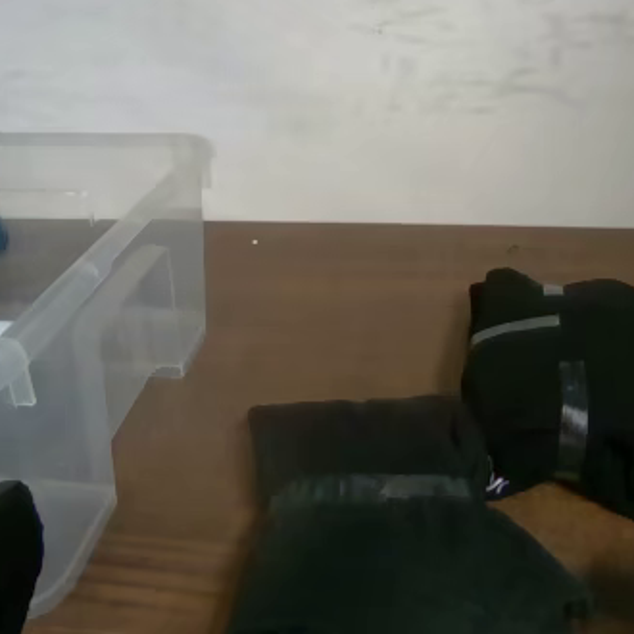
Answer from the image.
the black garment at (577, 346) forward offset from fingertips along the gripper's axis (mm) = 226
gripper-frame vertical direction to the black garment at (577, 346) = down
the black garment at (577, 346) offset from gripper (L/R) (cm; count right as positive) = +13.1
